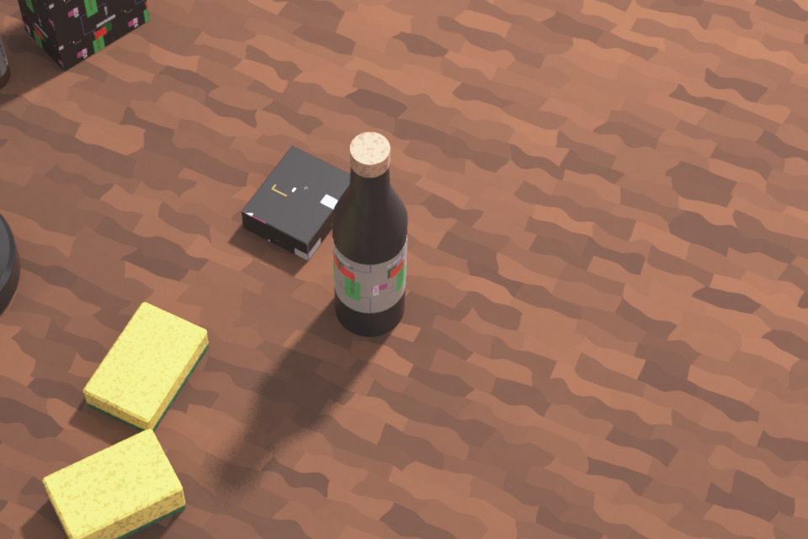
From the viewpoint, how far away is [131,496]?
1.368 m

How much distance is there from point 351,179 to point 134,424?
282 mm

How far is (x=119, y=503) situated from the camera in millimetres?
1364

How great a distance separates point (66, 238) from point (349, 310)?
0.881ft

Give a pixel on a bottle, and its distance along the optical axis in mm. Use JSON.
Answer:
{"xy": [369, 242], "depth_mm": 1370}

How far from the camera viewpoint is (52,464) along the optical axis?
56.01 inches

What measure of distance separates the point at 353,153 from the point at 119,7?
0.419 metres

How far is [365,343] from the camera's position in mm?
1487

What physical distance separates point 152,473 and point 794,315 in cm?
56.1

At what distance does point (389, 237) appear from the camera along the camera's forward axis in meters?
1.372

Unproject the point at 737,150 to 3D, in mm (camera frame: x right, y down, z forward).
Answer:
(304, -109, 1601)

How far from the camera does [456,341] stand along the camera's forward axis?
1.490 m

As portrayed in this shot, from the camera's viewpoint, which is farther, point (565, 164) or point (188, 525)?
point (565, 164)

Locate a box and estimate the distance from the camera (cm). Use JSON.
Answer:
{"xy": [296, 203], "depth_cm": 152.8}

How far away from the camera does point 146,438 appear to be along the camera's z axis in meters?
1.394

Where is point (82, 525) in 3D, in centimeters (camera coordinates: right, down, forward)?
(-24.8, 19.7, 135.4)

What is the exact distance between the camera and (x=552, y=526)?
1.401m

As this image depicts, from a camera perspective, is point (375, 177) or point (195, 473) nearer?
point (375, 177)

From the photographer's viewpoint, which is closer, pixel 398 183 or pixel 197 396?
pixel 197 396
